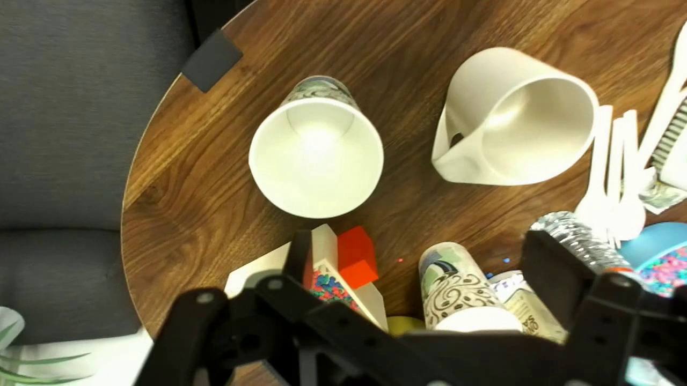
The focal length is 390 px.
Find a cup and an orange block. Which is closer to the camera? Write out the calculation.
Cup: pixel (521, 106), depth: about 33.4 cm
Orange block: pixel (356, 259), depth: about 39.0 cm
Depths: 33.4 < 39.0
Closer to the camera: cup
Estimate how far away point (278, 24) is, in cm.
32.5
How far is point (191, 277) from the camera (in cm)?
46.8
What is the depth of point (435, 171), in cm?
40.3
